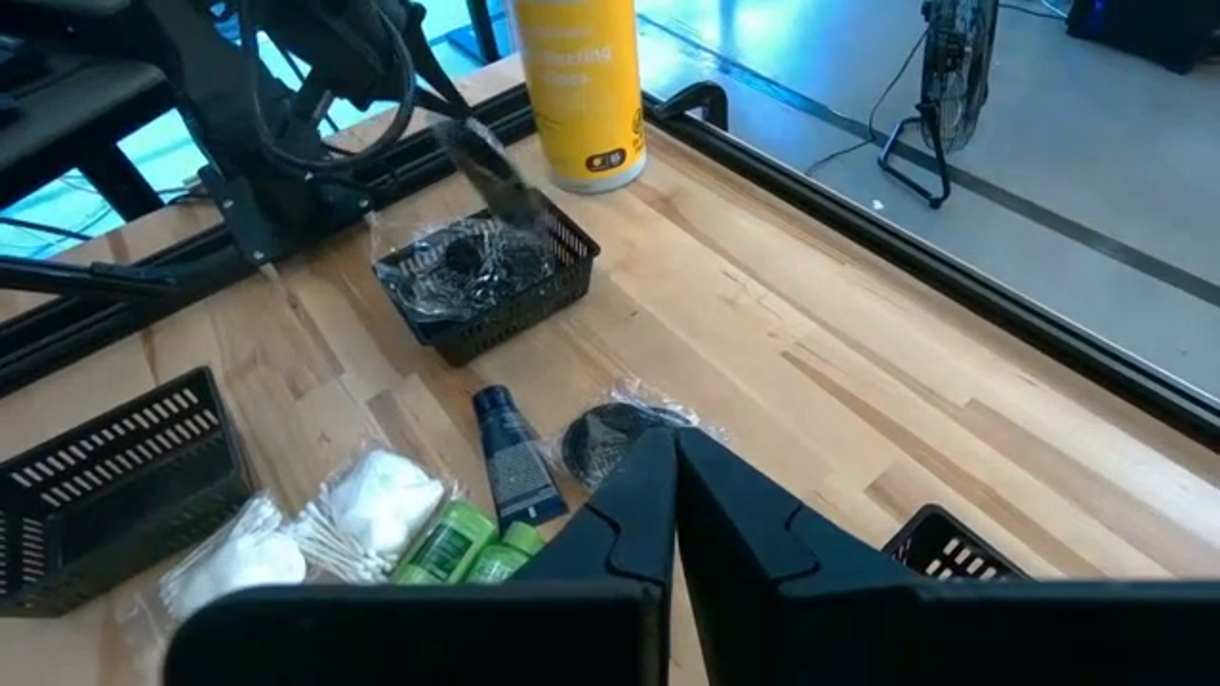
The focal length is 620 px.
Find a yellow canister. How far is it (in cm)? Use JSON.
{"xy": [574, 31], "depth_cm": 50.0}
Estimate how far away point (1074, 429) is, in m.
0.409
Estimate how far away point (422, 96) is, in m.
0.399
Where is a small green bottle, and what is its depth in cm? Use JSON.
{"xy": [439, 563], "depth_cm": 36.8}
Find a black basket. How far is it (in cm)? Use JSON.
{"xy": [128, 486], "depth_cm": 44.5}
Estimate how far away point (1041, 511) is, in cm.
37.7
